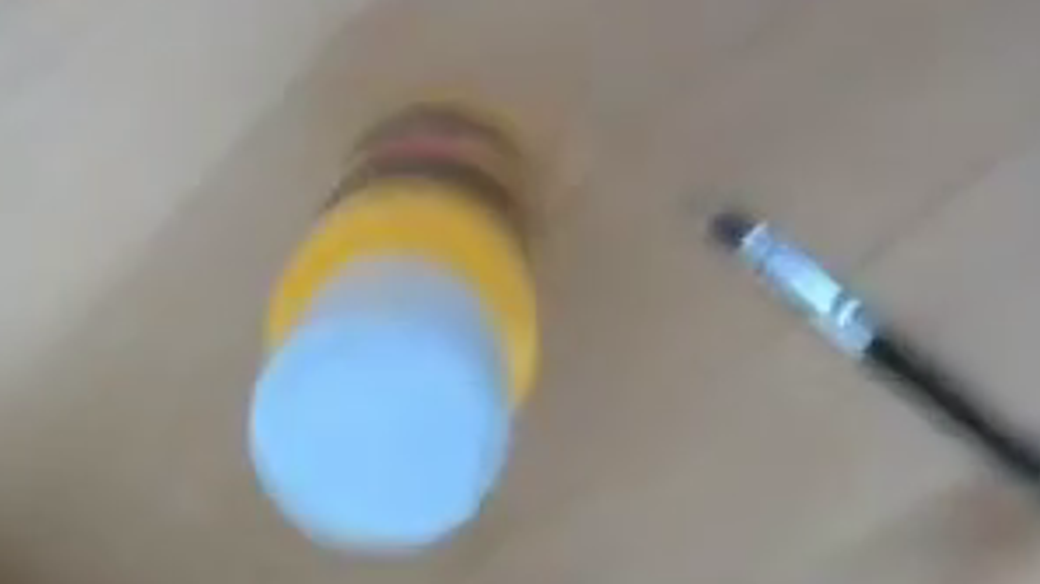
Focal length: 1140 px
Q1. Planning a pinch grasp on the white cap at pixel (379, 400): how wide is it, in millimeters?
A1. ~26mm

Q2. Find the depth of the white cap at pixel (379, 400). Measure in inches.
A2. ~4.6in

